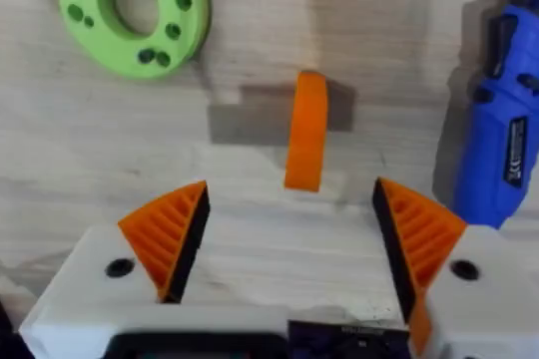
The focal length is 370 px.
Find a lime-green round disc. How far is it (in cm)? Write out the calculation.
Position in the image: (143, 56)
Edge pixels: (77, 39), (204, 39)
Size in pixels = 204 - 77 = 127 px
Physical size ≈ 8.0 cm
Distance from the camera = focal length · physical size / size in pixels = 370 · 8.0 / 127 = 23.3 cm
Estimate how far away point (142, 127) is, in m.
0.283
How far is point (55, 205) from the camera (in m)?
0.329
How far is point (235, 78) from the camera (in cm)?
25.9
